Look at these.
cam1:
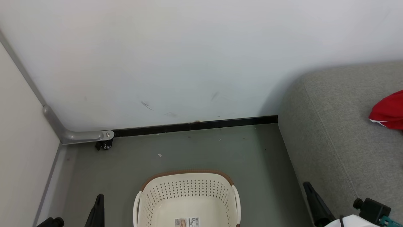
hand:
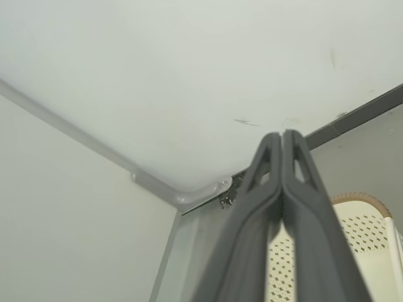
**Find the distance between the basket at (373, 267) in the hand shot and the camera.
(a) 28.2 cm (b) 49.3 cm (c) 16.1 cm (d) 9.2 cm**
b

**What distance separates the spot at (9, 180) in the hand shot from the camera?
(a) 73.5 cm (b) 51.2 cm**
a

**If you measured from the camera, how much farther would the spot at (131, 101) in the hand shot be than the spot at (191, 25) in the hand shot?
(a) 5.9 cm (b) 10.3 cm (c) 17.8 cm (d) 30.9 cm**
c

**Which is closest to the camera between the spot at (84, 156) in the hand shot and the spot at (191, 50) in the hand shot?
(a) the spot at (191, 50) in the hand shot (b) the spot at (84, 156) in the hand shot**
a

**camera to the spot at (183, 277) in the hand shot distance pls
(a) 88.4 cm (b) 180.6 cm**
a

